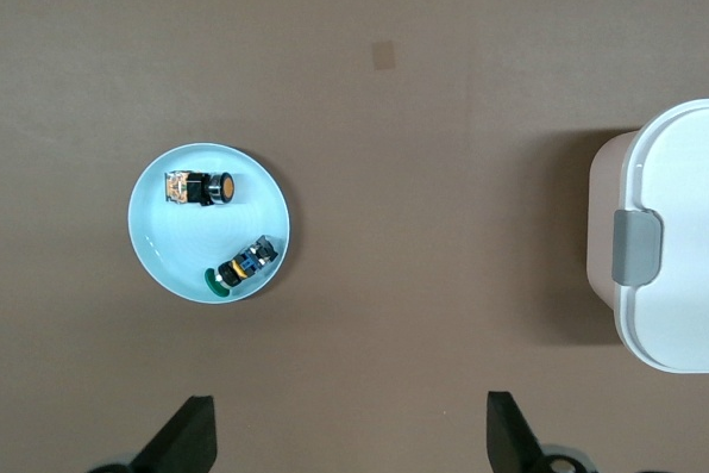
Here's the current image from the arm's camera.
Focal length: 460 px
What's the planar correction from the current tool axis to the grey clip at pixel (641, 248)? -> Move the gripper 223 millimetres right and 27 millimetres up.
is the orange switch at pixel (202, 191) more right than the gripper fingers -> no
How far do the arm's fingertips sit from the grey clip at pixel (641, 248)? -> 313 millimetres from the fingertips.
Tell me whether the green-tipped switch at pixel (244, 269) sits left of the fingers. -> yes
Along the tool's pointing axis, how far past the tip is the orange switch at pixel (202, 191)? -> I'd say 347 millimetres.
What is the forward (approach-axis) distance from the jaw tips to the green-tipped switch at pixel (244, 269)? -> About 346 millimetres.
